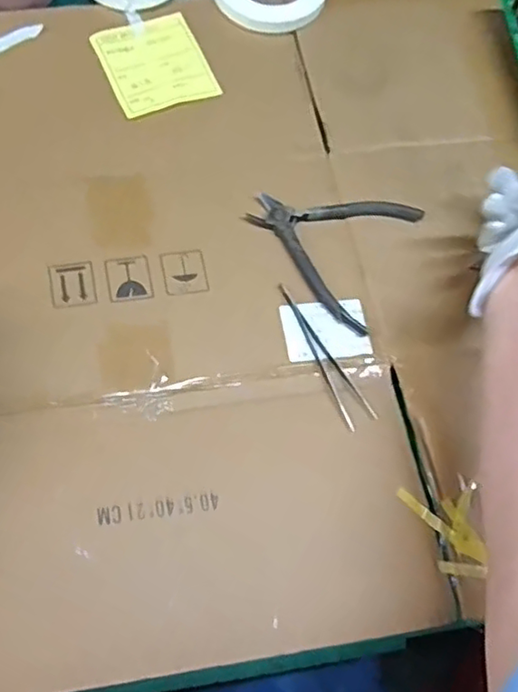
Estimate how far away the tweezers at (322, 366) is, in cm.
48.8
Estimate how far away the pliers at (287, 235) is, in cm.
51.6
